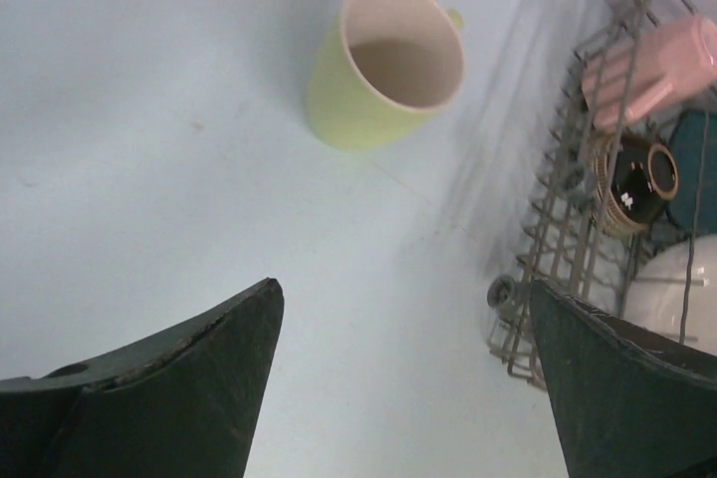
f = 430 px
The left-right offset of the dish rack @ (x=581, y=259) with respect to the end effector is 17.3 cm right.
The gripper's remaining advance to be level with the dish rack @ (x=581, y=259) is 17.2 cm.
